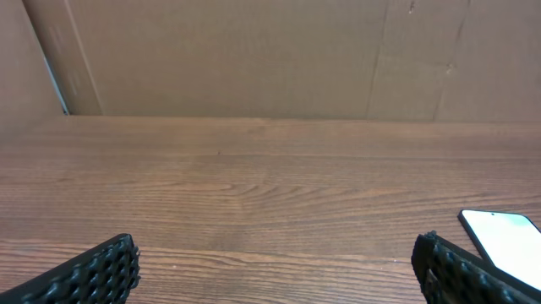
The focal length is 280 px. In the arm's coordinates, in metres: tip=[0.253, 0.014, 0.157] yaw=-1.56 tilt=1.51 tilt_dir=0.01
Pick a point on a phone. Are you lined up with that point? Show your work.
Phone: pixel (504, 233)
Spot straight below the gripper: below the picture
Gap right in the picture ≈ 0.266 m
Gap up in the picture ≈ 0.157 m
Picture right, in the arm's axes = (cos(yaw), sin(yaw)) = (cos(-1.56), sin(-1.56)) = (0.011, -1.000)
Picture up, in the arm's axes = (-sin(yaw), cos(yaw)) = (1.000, 0.011)
Move = gap right × picture right + gap up × picture up = 0.266 × (0.011, -1.000) + 0.157 × (1.000, 0.011) = (0.160, -0.264) m
New position = tip + move = (0.253, 0.014) + (0.160, -0.264) = (0.413, -0.250) m
Length of the move = √(0.160² + (-0.264)²) = 0.309 m
Lined up (within 0.02 m)? 0.309 ≥ 0.02, so no
